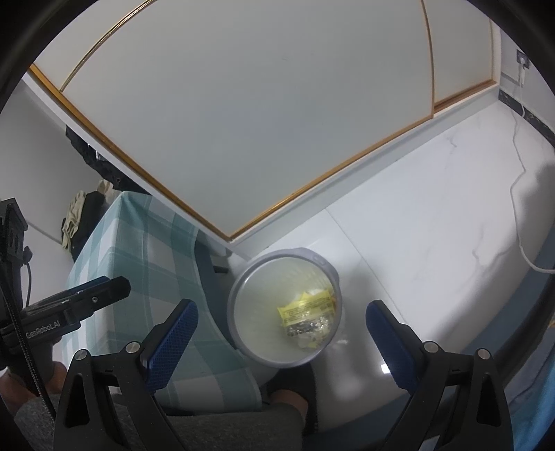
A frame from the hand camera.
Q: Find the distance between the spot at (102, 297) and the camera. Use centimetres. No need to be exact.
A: 12 cm
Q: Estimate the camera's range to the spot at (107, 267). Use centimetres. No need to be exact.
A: 25 cm
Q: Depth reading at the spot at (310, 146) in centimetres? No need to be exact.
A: 44 cm
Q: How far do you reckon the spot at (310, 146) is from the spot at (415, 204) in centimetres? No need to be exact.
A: 35 cm
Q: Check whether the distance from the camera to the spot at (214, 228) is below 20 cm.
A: no
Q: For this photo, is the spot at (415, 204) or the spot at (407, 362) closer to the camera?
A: the spot at (407, 362)
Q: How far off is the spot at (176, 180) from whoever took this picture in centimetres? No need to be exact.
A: 37 cm
